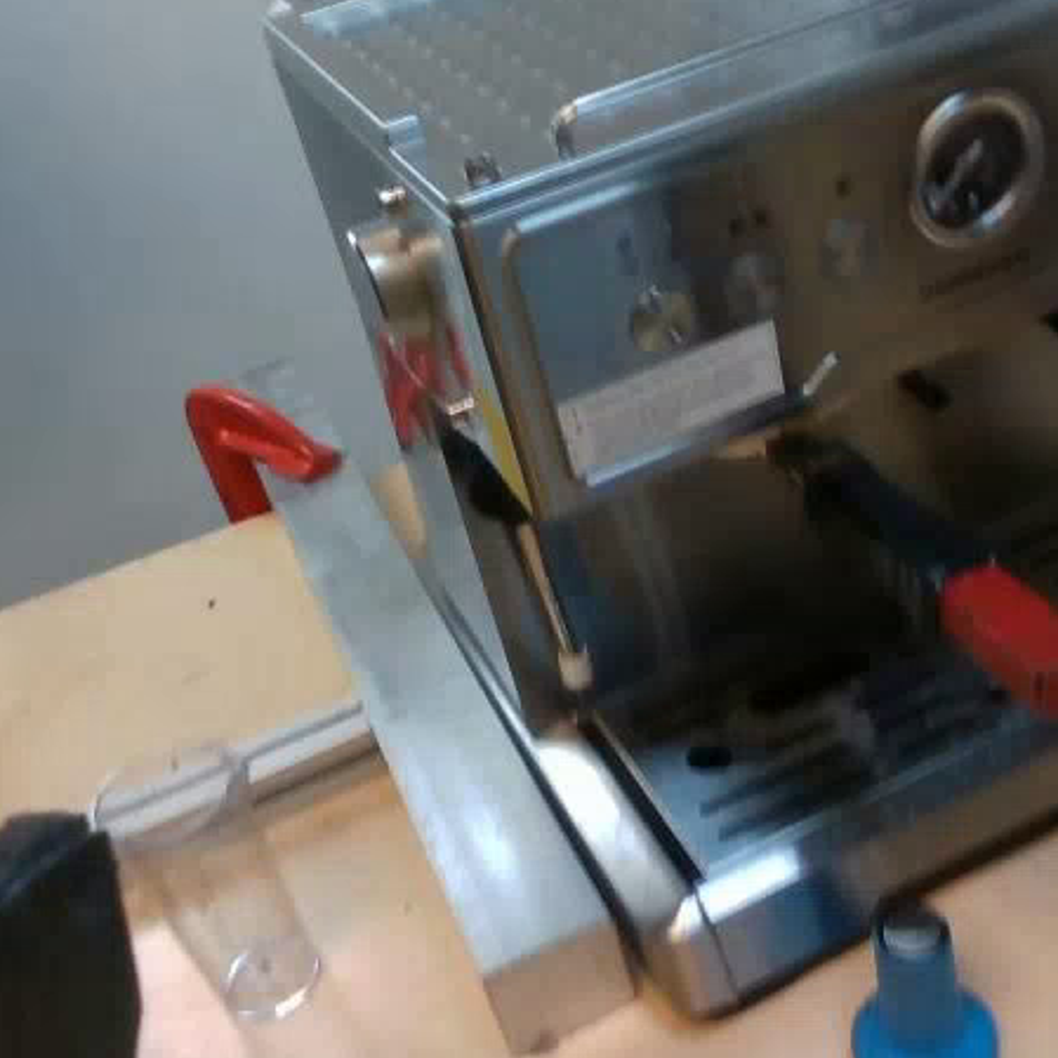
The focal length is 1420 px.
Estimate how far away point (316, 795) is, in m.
0.67
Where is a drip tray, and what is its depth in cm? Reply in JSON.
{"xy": [823, 750], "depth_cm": 56.1}
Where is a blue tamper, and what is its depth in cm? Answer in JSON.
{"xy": [927, 1040], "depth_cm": 48.4}
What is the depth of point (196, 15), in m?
1.05
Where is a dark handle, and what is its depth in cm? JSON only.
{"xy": [906, 540], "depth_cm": 42.8}
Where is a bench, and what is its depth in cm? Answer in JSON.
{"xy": [90, 682], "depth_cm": 79.2}
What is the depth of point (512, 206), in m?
0.37
